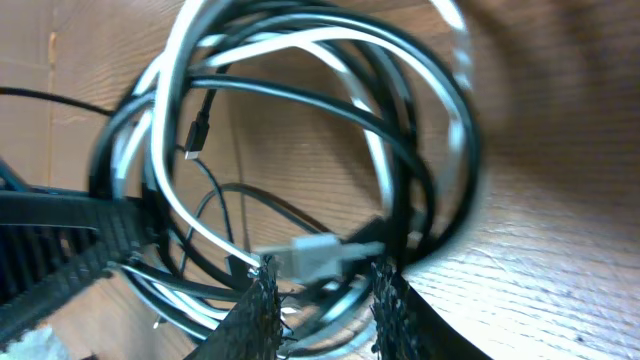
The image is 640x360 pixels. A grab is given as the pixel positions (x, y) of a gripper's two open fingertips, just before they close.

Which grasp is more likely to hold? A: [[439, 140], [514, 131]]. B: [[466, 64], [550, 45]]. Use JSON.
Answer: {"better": "A", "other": "finger_hits_object"}

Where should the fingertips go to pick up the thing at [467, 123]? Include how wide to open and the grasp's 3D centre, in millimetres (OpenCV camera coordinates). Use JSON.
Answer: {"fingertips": [[438, 141], [515, 129]], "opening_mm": 29, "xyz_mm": [63, -17, 130]}

